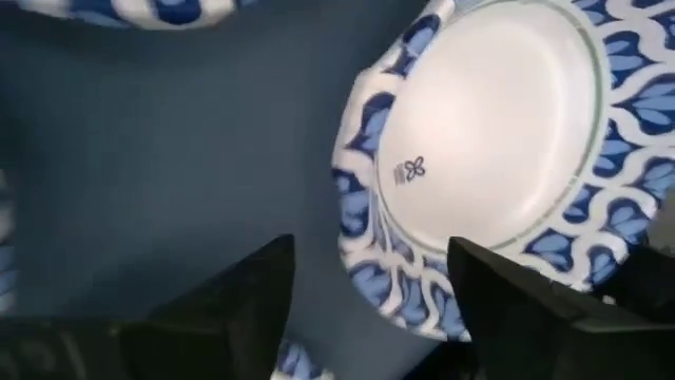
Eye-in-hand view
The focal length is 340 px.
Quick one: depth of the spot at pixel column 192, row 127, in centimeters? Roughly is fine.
11 cm

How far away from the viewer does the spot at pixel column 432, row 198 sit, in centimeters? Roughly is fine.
16 cm

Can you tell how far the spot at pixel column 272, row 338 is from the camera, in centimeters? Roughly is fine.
8 cm

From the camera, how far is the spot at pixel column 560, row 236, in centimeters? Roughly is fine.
18 cm

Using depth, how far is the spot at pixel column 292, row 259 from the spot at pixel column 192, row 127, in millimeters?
56 mm

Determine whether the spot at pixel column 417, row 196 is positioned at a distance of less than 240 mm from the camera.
yes

